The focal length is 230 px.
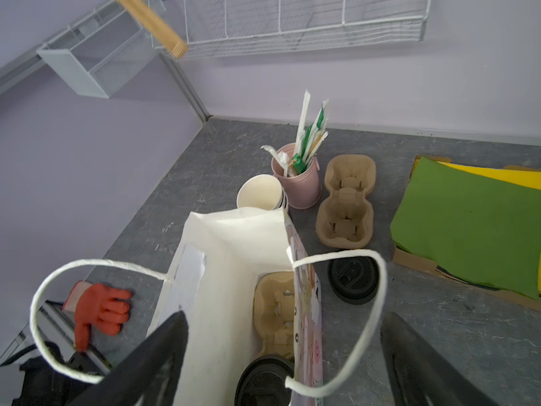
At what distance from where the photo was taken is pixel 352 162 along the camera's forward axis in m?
0.510

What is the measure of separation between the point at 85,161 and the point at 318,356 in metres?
0.741

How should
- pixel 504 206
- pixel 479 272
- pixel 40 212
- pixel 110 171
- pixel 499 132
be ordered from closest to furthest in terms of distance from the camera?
pixel 479 272, pixel 504 206, pixel 499 132, pixel 40 212, pixel 110 171

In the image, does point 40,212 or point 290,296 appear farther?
point 40,212

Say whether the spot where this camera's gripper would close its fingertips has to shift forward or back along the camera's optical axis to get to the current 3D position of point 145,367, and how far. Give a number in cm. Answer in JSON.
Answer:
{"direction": "back", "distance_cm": 2.0}

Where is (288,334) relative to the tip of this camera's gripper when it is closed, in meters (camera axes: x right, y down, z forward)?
(0.026, 0.155, 0.284)

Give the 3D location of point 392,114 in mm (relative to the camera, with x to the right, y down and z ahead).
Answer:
(319, -217, 570)

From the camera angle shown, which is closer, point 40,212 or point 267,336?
point 267,336

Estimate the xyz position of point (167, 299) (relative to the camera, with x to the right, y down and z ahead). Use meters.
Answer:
(-0.099, 0.088, 0.232)

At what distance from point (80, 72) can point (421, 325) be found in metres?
0.799

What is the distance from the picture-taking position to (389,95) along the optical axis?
1.770ft

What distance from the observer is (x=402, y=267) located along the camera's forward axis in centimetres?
40.7

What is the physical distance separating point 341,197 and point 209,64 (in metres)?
0.597

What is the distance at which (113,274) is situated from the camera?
641 mm

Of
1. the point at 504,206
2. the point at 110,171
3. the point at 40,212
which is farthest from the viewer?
the point at 110,171

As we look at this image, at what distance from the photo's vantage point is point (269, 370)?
0.946 ft

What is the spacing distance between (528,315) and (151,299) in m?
0.700

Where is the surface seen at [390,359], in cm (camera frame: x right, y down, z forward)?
(4.5, 5.4, 8.3)

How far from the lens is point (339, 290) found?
388 mm

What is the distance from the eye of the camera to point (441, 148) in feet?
1.639

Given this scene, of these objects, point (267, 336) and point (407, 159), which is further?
point (407, 159)

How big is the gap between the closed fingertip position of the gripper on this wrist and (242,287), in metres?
0.292

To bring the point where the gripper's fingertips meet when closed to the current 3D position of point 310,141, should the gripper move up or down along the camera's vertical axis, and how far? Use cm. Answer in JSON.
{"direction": "up", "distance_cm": 14.5}

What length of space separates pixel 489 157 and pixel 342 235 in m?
0.349

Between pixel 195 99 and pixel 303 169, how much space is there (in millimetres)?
633

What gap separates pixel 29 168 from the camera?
572mm

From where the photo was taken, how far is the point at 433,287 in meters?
0.376
